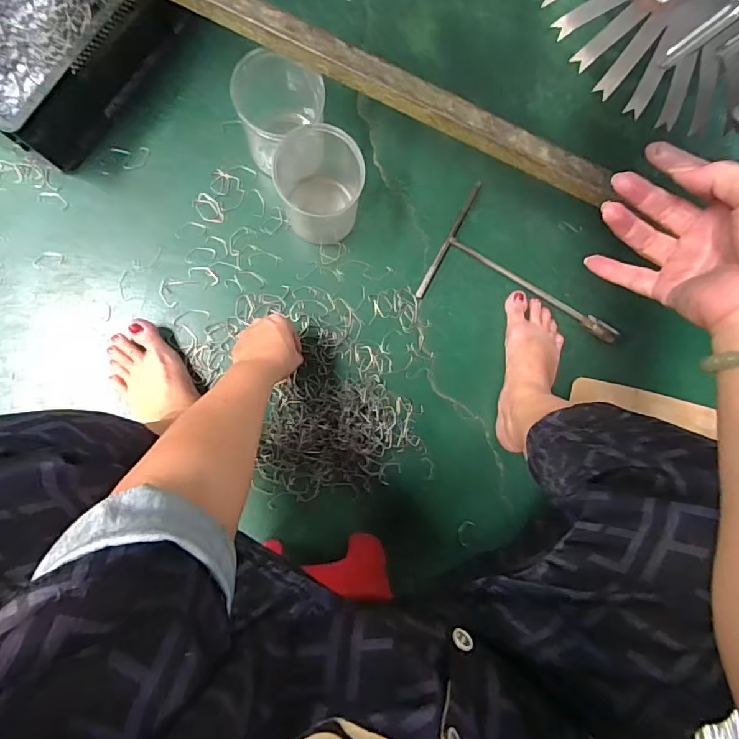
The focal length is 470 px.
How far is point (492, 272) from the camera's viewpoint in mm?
676

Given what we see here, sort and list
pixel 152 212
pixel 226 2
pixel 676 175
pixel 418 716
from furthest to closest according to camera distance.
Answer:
1. pixel 152 212
2. pixel 226 2
3. pixel 676 175
4. pixel 418 716

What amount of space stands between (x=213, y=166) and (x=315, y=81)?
19.3 centimetres

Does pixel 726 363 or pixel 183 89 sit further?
pixel 183 89

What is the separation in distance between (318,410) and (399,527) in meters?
0.199

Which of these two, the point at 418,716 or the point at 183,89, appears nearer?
the point at 418,716

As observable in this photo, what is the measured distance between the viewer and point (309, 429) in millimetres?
616

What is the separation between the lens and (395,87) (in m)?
0.512

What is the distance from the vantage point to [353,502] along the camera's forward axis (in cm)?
65.1

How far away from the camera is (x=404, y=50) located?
69.3 centimetres

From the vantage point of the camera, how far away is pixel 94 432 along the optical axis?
354 millimetres

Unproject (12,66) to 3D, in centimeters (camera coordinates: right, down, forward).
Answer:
(-46.5, -39.6, 62.1)

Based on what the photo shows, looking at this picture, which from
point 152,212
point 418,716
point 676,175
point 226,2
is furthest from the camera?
point 152,212

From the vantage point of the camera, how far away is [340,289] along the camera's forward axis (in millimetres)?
653

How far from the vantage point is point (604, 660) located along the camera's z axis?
288 mm

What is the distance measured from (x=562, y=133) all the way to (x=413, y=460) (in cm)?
56.5

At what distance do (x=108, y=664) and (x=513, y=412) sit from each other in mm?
512

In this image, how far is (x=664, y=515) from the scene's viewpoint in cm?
27.4

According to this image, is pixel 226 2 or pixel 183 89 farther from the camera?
pixel 183 89

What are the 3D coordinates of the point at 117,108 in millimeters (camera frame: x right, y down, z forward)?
(-330, -344, 623)

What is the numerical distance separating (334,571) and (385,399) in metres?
0.224

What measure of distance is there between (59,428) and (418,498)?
458 mm

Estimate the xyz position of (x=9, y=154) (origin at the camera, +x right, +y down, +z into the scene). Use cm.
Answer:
(-46.2, -27.8, 61.8)
